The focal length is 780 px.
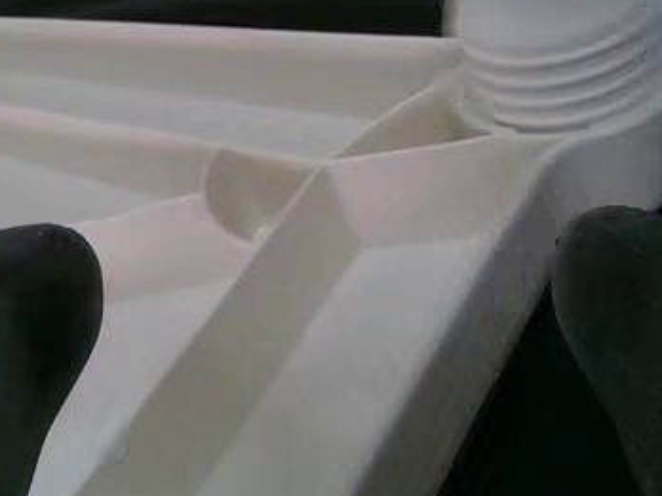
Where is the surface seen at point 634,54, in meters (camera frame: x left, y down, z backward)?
(-0.065, -0.042, -0.169)

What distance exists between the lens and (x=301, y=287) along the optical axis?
18.7cm

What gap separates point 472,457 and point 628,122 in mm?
81

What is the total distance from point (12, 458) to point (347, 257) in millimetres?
126

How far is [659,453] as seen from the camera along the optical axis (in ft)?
0.281

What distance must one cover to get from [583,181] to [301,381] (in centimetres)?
7.8

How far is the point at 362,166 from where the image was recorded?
189mm

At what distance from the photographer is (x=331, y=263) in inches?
7.55

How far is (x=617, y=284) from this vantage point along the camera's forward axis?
0.298ft

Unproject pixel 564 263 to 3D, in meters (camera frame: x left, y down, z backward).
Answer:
(-0.030, 0.002, -0.103)

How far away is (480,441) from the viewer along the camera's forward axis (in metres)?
0.176

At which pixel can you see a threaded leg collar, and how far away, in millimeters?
[575, 76], 171 millimeters

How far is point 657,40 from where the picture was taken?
170 millimetres

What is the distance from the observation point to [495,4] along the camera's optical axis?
16.5 cm

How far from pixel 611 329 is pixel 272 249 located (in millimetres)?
103
